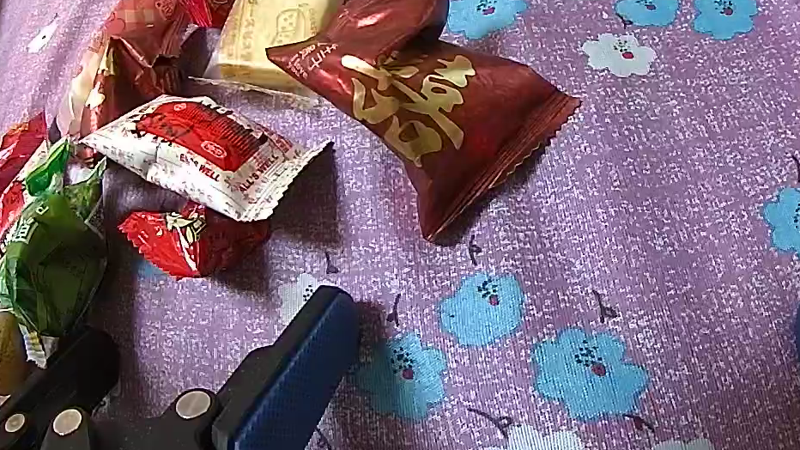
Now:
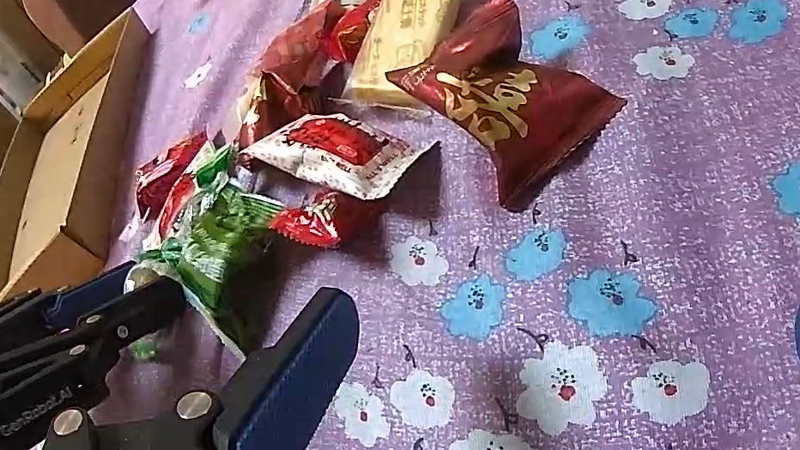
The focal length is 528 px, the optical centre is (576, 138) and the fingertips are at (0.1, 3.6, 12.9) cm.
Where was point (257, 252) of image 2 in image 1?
[97, 286]
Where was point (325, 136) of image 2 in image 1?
[186, 128]
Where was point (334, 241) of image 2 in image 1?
[198, 275]
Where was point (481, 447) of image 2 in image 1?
out of view
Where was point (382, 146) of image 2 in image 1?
[259, 144]
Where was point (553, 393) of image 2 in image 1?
out of view
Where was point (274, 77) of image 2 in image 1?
[124, 45]
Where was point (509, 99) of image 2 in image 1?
[441, 97]
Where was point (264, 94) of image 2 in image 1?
[111, 68]
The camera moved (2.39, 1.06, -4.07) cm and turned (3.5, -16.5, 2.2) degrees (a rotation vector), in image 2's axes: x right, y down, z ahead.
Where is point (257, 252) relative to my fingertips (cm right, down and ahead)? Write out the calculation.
In image 1: (97, 286)
Lens distortion: too large to triangulate
Estimated depth ≈ 16.9 cm
Right of the camera ≈ -12.0 cm
Down from the camera ≈ 4.3 cm
From the fingertips = (right, down, depth) − fingertips = (-12.0, 4.3, 16.9) − (0.1, 3.6, 12.9) = (-12.1, 0.7, 4.0) cm
Would closing now pinch that exact spot? no
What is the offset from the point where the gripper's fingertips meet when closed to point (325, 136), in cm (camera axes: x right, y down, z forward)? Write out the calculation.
In image 1: (186, 128)
Lens distortion: too large to triangulate
Estimated depth ≈ 17.6 cm
Right of the camera ≈ -9.1 cm
Down from the camera ≈ -0.1 cm
From the fingertips = (right, down, depth) − fingertips = (-9.1, -0.1, 17.6) − (0.1, 3.6, 12.9) = (-9.2, -3.7, 4.7) cm
Would closing now pinch that exact spot? no
